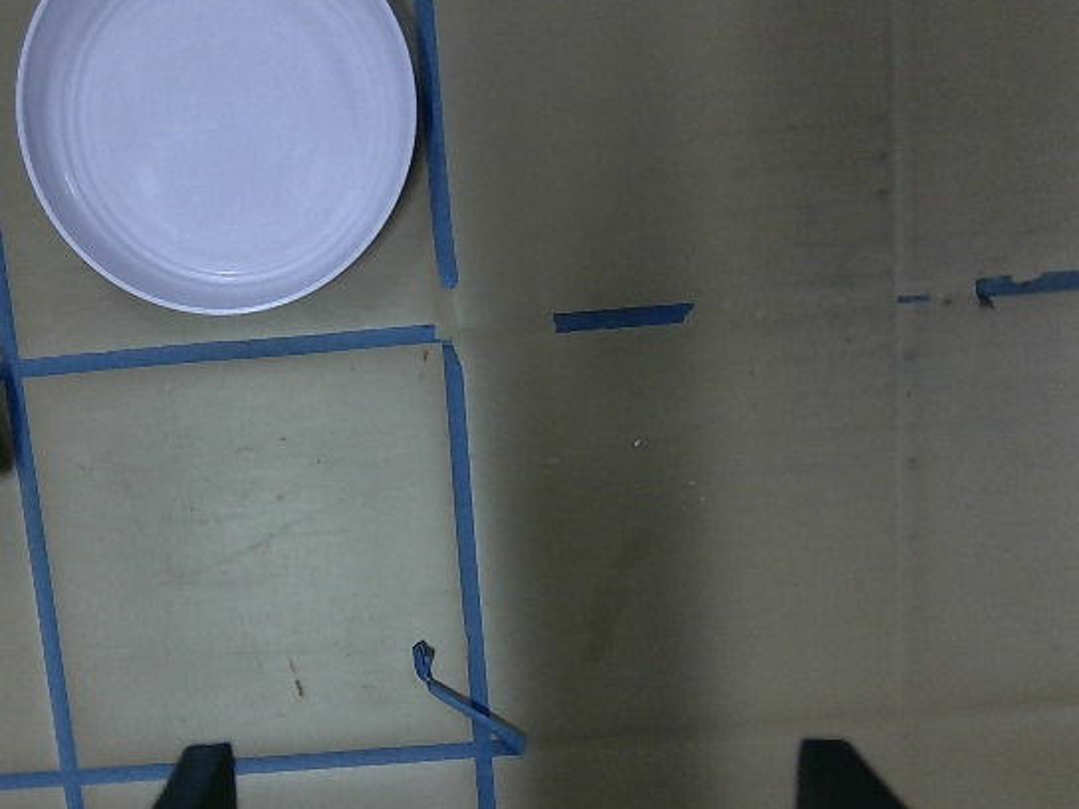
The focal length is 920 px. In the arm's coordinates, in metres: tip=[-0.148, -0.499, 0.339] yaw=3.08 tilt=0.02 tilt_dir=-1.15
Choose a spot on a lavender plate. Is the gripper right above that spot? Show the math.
Lavender plate: pixel (217, 121)
Going straight down, the gripper lands at: (483, 467)
Gap right in the picture ≈ -0.134 m
Gap up in the picture ≈ 0.183 m
Picture right, in the arm's axes = (cos(yaw), sin(yaw)) = (cos(3.08), sin(3.08)) = (-0.998, 0.062)
Picture up, in the arm's axes = (-sin(yaw), cos(yaw)) = (-0.062, -0.998)
Move = gap right · picture right + gap up · picture up = -0.134 · (-0.998, 0.062) + 0.183 · (-0.062, -0.998) = (0.122, -0.191) m
New position = tip + move = (-0.148, -0.499) + (0.122, -0.191) = (-0.026, -0.690) m
Length of the move = √(0.122² + (-0.191)²) = 0.227 m
Lined up (within 0.02 m)? 0.227 ≥ 0.02, so no
